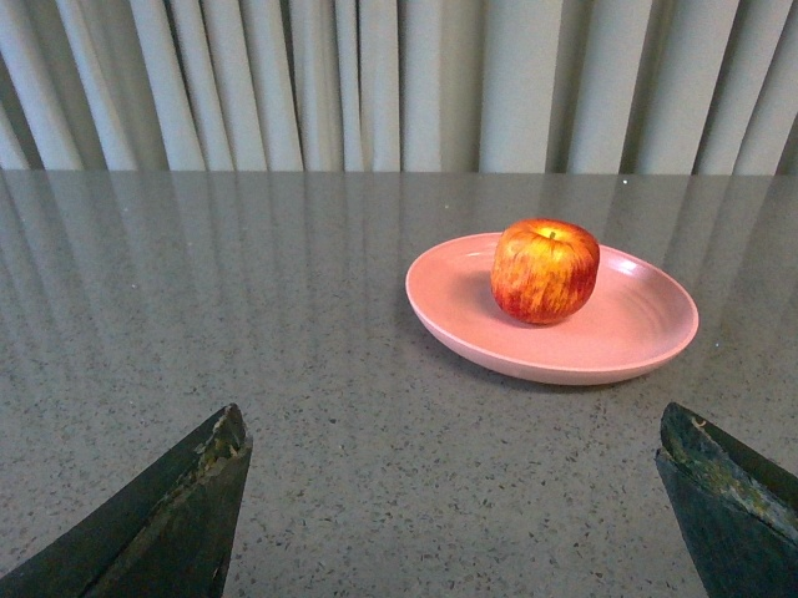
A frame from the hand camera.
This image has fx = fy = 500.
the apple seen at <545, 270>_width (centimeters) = 6.7
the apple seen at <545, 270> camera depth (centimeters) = 30.7
